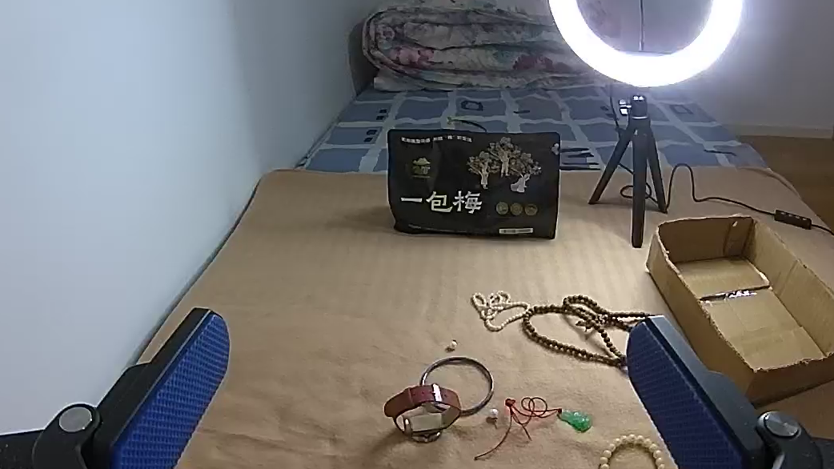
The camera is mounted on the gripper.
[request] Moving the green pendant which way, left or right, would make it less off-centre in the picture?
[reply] Left.
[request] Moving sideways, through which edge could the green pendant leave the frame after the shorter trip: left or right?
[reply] Right.
